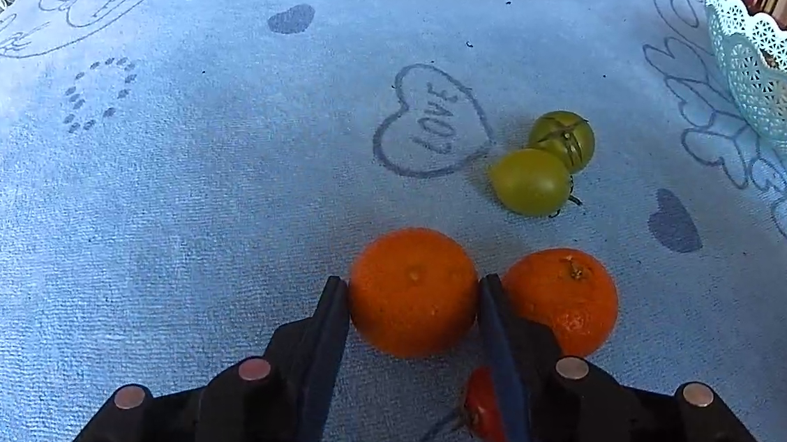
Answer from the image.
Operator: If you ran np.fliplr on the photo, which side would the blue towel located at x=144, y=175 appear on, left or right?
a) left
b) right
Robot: b)
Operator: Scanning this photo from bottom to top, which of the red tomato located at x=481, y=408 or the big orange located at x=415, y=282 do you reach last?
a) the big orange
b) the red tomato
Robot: a)
